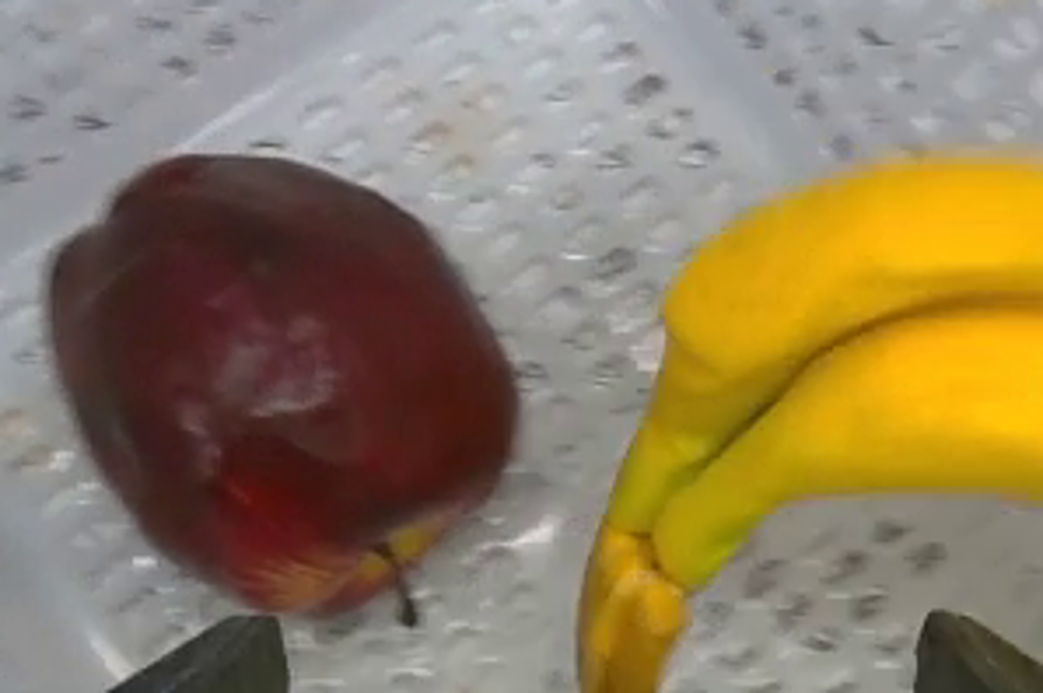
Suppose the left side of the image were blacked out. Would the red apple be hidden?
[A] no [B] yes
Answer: [B] yes
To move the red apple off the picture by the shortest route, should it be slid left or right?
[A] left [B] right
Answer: [A] left
